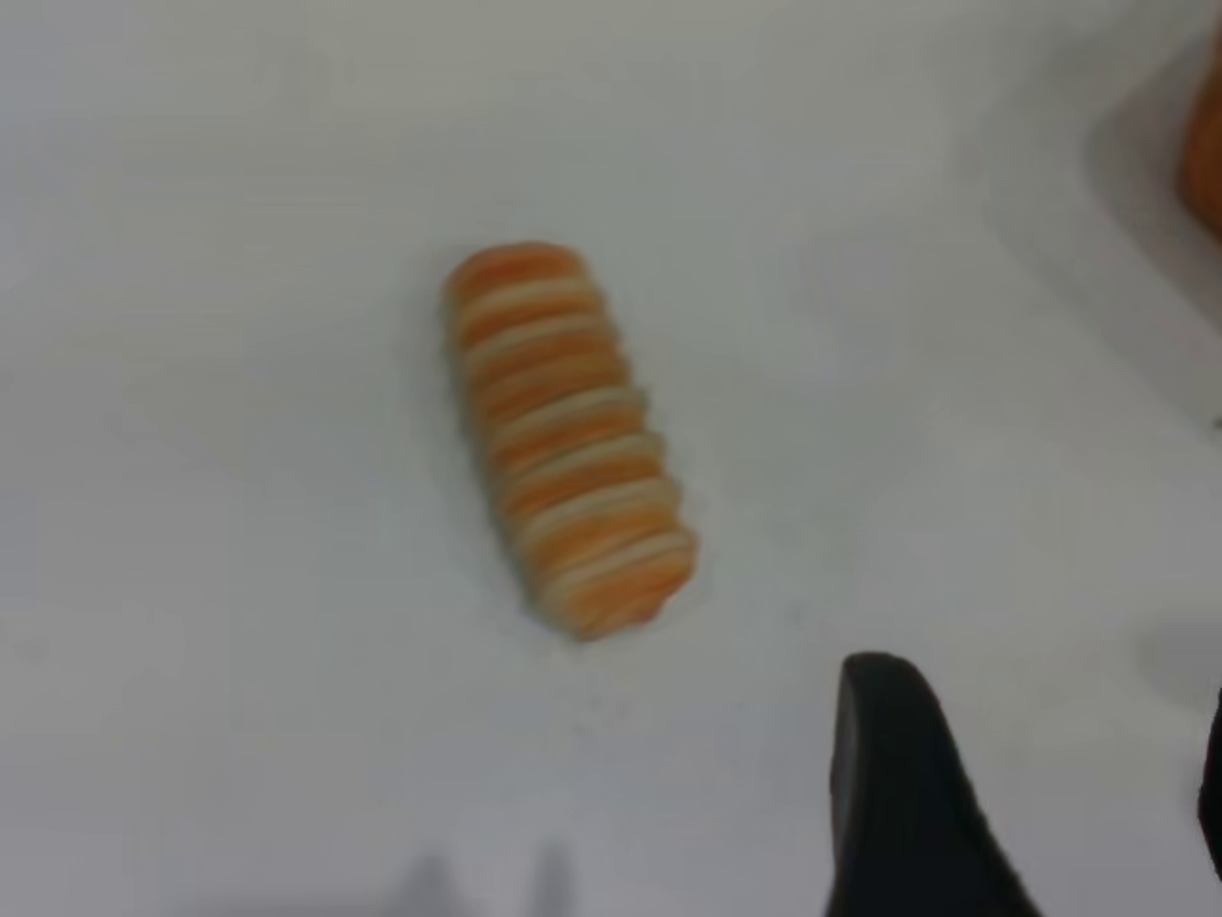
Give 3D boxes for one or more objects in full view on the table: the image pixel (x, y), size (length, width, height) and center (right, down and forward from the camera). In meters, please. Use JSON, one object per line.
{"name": "orange striped bread", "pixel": [587, 501], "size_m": [0.140, 0.056, 0.041], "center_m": [-0.019, -0.005, 0.415]}

